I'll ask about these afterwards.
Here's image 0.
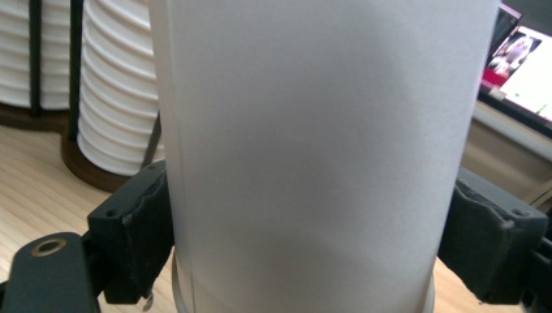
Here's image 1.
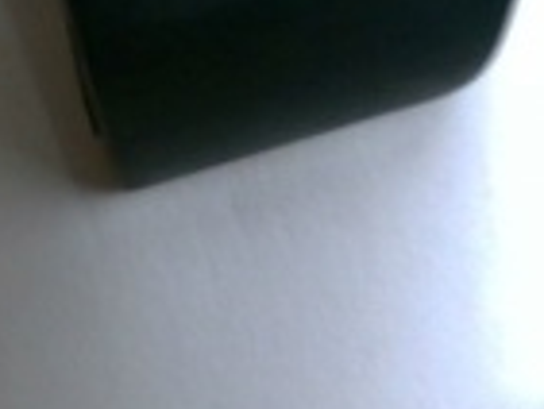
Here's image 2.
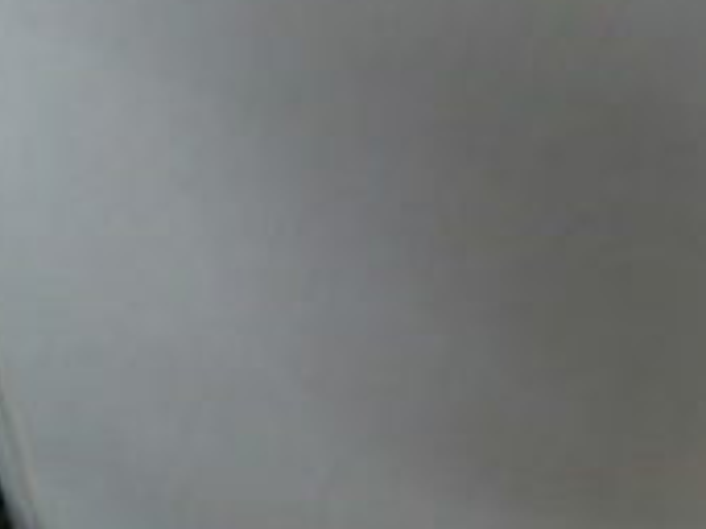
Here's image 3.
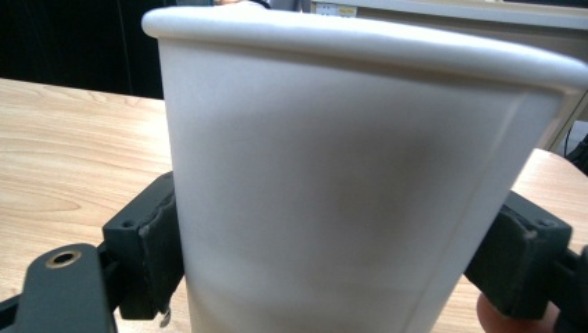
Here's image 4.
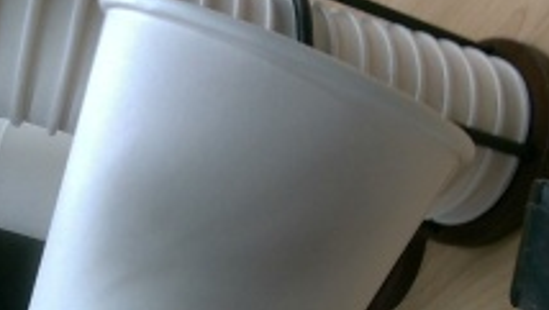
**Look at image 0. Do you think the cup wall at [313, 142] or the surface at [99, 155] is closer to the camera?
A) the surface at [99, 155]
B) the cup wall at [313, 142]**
B) the cup wall at [313, 142]

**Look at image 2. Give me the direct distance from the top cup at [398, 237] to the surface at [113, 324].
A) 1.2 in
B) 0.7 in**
B) 0.7 in

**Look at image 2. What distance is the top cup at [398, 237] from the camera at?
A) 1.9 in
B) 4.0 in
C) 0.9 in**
A) 1.9 in

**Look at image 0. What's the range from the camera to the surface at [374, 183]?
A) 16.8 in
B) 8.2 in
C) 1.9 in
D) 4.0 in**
C) 1.9 in

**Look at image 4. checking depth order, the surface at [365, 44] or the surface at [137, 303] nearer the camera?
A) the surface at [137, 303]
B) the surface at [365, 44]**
A) the surface at [137, 303]

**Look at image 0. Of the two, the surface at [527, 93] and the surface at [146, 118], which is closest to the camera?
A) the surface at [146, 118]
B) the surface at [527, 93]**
A) the surface at [146, 118]

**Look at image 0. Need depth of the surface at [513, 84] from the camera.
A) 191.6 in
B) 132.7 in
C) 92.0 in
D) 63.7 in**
D) 63.7 in

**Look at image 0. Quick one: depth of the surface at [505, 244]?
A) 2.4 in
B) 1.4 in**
A) 2.4 in

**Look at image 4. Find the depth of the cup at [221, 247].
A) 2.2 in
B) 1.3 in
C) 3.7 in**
C) 3.7 in

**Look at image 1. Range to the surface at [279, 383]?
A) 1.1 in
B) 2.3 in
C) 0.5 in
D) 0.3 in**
B) 2.3 in

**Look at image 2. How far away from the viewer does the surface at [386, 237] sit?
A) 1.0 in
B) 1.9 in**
B) 1.9 in

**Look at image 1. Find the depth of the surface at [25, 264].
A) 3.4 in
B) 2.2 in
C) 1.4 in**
B) 2.2 in

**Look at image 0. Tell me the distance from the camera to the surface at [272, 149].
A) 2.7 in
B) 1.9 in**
B) 1.9 in

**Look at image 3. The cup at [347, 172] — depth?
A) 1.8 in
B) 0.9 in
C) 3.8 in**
A) 1.8 in

